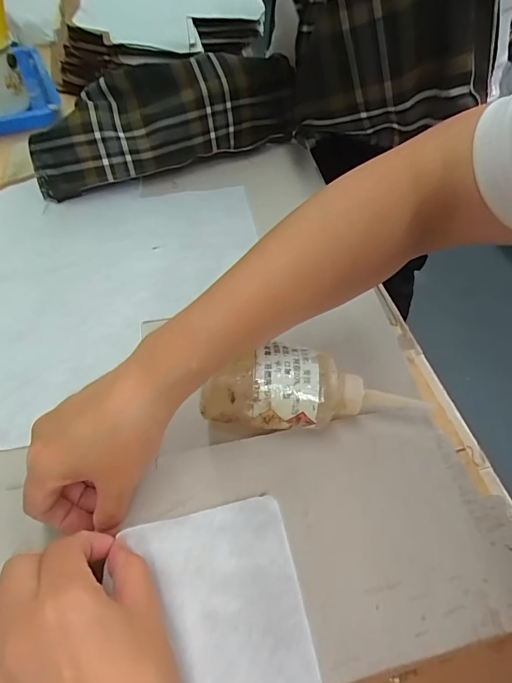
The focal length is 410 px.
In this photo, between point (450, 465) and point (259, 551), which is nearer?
point (259, 551)

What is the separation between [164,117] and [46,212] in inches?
7.09

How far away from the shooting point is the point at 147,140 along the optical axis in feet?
1.577

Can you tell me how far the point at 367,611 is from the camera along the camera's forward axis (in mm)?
247

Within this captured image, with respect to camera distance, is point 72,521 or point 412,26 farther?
point 412,26

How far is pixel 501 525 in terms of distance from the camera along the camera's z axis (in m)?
0.274

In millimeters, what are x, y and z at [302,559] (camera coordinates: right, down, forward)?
(30, 141, 262)

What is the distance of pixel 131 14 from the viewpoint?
812mm

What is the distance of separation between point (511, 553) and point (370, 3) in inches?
17.10

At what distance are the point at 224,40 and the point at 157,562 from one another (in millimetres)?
782

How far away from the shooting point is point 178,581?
25.3 cm

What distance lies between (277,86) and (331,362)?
40.3 cm

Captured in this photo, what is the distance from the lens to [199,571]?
0.257m

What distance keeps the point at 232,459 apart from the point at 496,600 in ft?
0.611

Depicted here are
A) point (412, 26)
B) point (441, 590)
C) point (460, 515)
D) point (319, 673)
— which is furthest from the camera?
point (412, 26)

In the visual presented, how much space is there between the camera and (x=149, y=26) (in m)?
0.822

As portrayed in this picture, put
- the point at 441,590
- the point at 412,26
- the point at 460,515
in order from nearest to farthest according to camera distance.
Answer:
the point at 441,590 → the point at 460,515 → the point at 412,26

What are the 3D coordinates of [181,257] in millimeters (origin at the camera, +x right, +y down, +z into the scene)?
(-80, -90, 438)

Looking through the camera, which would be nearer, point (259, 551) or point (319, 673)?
point (319, 673)

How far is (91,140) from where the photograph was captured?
46.8 centimetres

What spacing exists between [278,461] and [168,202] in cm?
34.7

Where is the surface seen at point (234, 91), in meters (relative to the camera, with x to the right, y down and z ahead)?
(-0.026, -0.308, 0.498)

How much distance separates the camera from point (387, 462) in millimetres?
299
